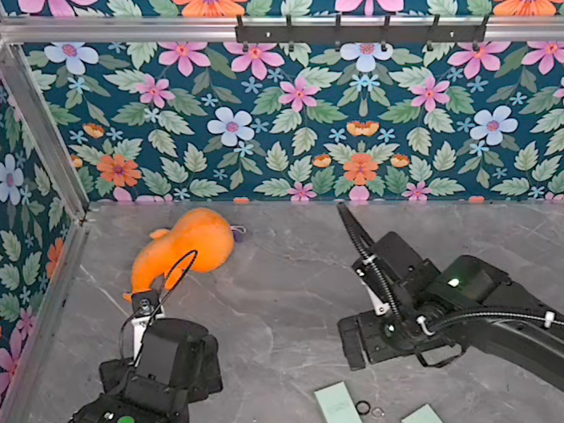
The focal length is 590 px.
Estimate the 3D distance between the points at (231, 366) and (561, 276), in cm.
63.6
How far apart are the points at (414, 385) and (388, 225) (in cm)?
36.2
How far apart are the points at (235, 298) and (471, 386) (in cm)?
44.6
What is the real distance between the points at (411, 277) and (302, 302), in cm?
48.3
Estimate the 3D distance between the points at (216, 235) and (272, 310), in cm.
17.3
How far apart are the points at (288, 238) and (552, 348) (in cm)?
73.3
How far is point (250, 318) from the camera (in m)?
1.07
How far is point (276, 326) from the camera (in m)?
1.05
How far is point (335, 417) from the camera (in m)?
0.91
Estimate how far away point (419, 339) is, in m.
0.66
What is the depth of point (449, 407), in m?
0.95
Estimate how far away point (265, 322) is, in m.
1.05
